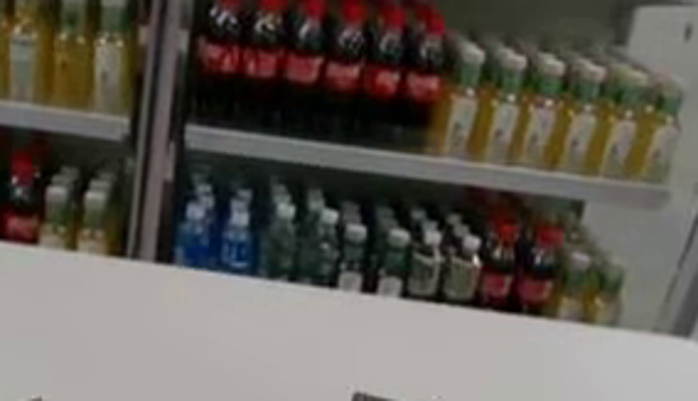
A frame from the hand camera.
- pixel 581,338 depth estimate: 0.68 meters
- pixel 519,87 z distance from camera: 1.51 meters
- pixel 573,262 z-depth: 1.59 meters
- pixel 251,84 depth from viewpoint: 1.43 meters
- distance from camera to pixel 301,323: 0.60 meters
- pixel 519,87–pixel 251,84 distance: 0.47 meters
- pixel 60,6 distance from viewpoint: 1.41 meters
